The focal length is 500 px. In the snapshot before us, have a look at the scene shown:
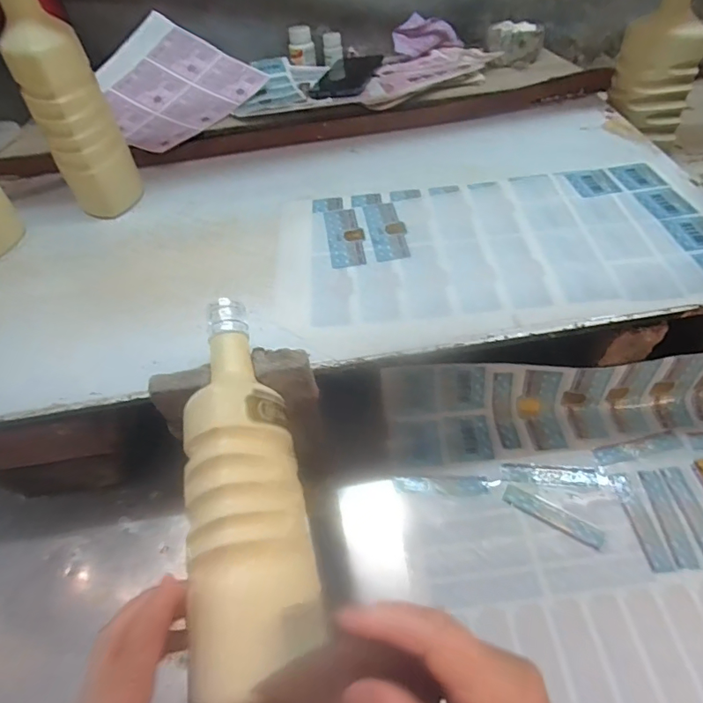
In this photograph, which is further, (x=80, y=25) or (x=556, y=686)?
(x=80, y=25)

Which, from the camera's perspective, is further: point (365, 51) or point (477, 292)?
point (365, 51)

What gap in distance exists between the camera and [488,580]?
409 mm

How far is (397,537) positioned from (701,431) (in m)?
0.313

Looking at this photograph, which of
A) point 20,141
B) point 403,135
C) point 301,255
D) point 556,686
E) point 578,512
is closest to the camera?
point 556,686

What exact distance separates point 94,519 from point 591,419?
48.8 cm

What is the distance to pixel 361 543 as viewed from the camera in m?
0.427

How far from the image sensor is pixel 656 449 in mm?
470

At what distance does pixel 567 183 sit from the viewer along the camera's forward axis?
53.5cm

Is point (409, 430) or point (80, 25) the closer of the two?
point (409, 430)

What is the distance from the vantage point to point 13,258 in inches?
21.86

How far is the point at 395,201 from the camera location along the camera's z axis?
545mm

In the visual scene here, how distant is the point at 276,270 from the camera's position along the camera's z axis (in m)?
0.490

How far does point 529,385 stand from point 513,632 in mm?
214

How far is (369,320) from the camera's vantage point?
431 mm

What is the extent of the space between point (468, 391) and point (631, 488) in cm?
16.5

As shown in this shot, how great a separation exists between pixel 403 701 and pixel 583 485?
1.002ft

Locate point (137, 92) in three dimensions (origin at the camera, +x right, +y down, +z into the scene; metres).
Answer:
(-0.304, -0.368, 0.708)

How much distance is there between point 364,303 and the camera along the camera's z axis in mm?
446

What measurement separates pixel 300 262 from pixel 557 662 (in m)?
0.397

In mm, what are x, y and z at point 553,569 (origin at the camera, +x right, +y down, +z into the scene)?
(165, 178, 407)

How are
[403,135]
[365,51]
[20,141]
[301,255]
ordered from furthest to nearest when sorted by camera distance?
1. [365,51]
2. [20,141]
3. [403,135]
4. [301,255]

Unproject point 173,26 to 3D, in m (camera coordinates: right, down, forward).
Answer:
(-0.269, -0.492, 0.754)
